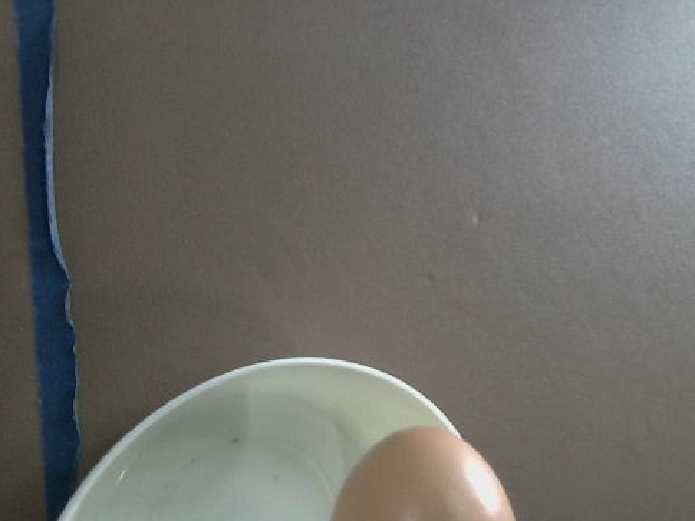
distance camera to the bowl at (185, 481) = 19.7 cm
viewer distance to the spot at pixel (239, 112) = 20.6 cm
